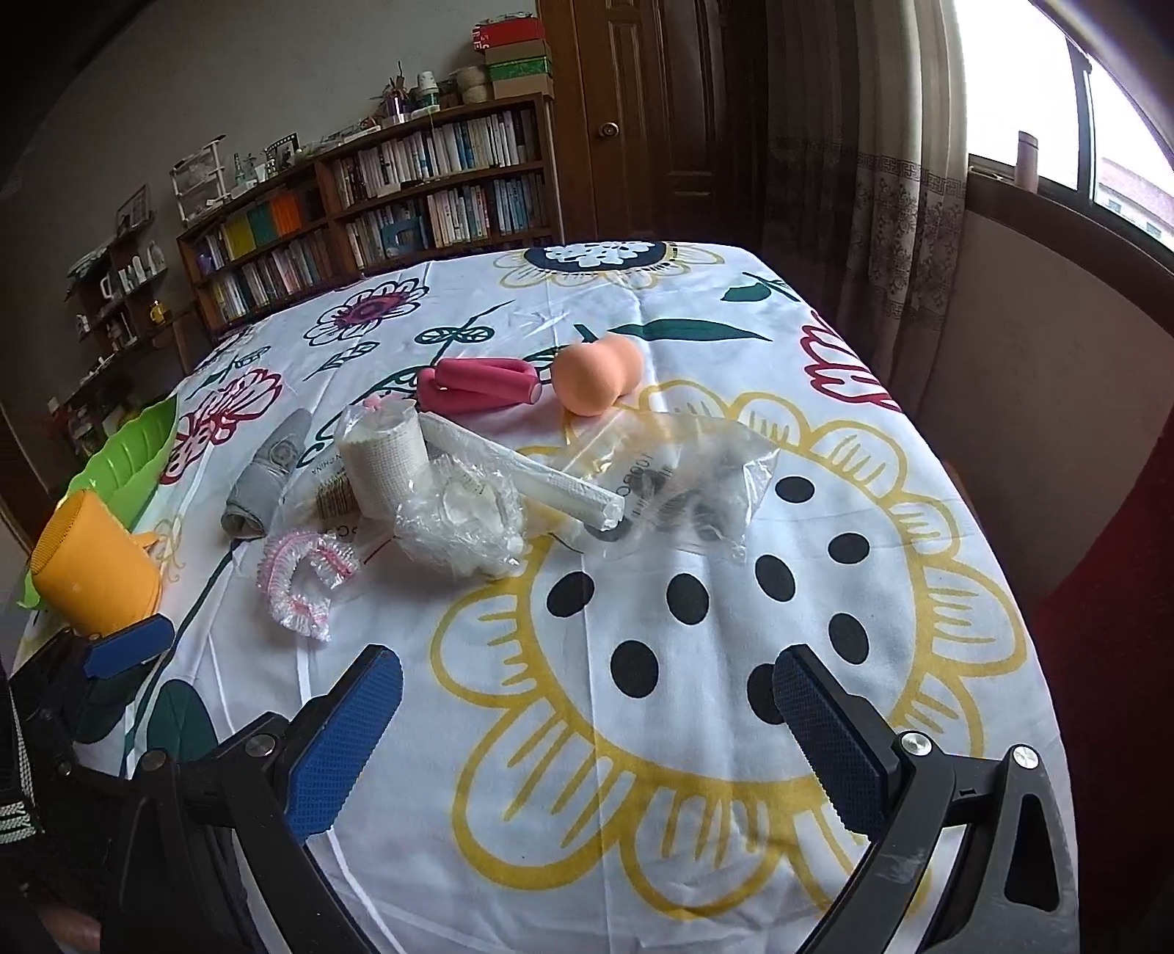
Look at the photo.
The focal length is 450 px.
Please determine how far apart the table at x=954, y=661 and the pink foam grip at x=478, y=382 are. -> 10.3 inches.
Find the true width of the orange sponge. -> 1.4 inches.
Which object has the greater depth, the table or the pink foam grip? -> The pink foam grip.
